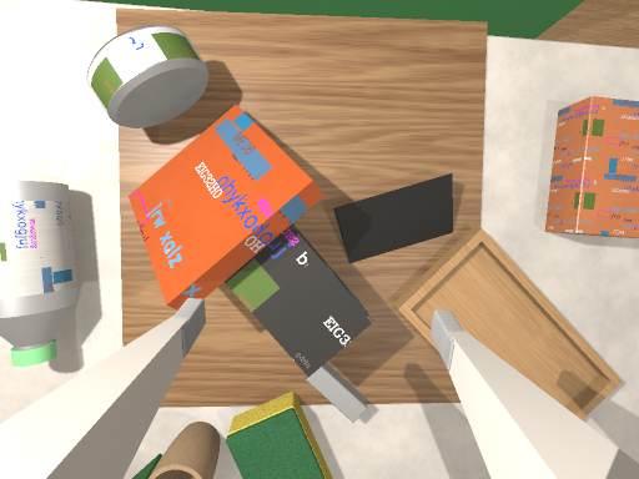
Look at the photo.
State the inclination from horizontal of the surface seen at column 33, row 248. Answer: 45°
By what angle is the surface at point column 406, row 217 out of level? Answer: 30°
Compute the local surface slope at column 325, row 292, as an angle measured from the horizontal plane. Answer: 0°
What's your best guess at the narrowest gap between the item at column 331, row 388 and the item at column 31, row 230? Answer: 20.9 cm
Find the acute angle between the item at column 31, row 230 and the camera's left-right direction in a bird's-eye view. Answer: 87°
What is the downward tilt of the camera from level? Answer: 86°
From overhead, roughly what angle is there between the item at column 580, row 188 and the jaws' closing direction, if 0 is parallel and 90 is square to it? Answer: 88°
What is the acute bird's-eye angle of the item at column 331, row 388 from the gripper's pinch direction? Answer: 41°
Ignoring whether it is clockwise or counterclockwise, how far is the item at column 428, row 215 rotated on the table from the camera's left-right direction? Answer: 16°
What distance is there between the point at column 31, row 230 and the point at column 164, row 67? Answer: 16.0 cm
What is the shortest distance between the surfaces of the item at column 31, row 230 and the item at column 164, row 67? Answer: 6.9 cm
